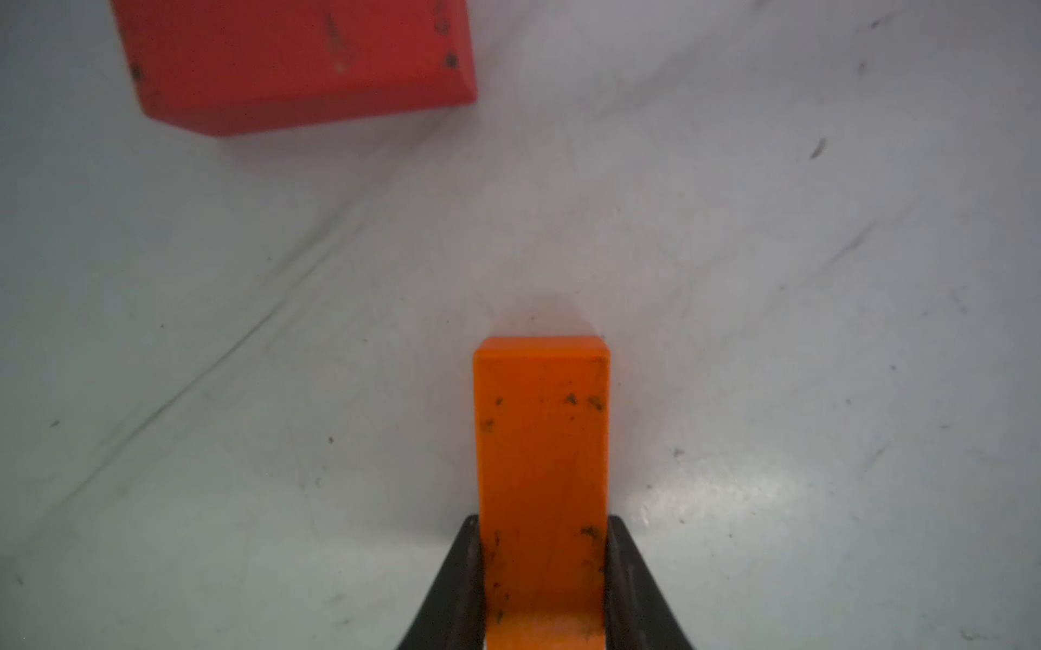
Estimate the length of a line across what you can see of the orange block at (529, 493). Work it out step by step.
True span ≈ 2.6 cm
Edges: (479, 493), (606, 493)
Span in the image = 606 - 479 = 127 px
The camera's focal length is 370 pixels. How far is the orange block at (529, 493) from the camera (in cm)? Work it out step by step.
Depth = focal length * true span / span in the image = 370 * 2.6 / 127 = 7.6 cm
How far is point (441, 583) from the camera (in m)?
0.072
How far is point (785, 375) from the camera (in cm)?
8.5
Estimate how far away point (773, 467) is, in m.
0.090
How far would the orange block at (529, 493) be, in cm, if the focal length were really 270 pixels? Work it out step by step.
Depth = focal length * true span / span in the image = 270 * 2.6 / 127 = 5.5 cm
